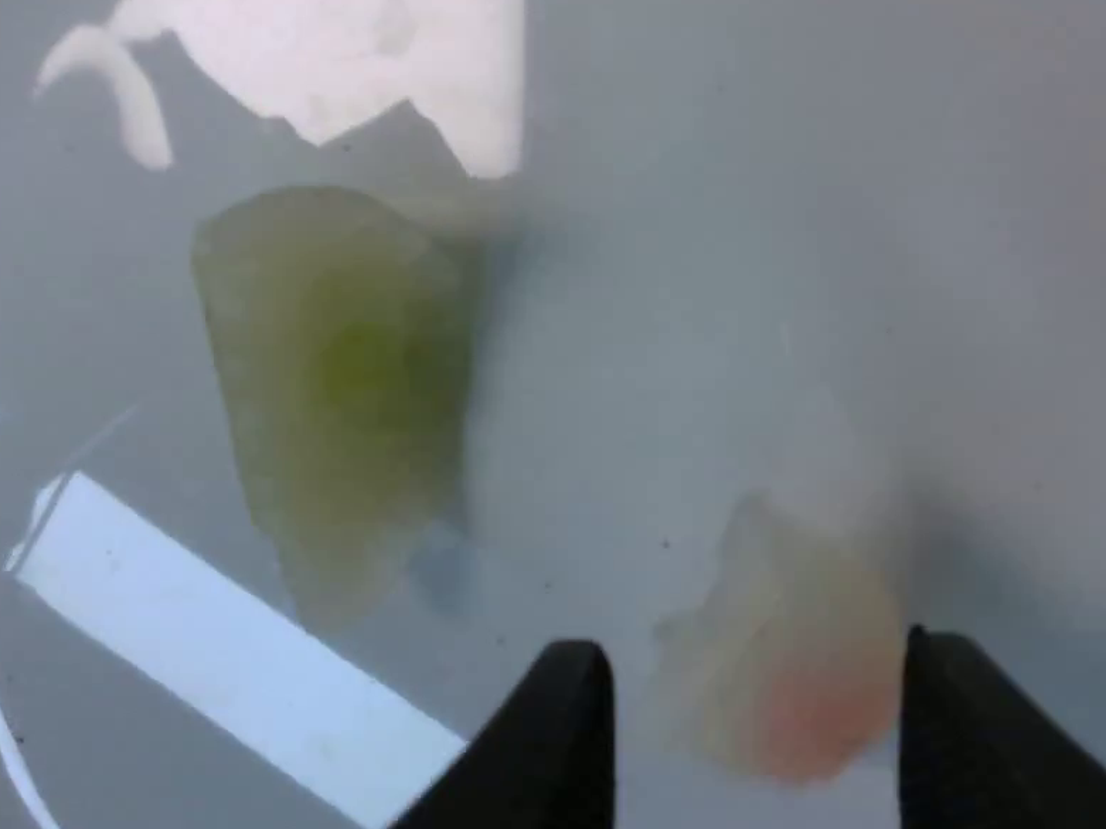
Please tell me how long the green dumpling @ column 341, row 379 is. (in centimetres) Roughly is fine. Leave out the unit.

5

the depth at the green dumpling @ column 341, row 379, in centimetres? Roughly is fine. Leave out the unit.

18

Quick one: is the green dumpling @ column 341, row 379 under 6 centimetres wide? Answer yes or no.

Yes.

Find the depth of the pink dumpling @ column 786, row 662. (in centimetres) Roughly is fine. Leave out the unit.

18

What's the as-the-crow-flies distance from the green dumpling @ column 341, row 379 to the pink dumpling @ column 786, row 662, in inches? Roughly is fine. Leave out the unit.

3

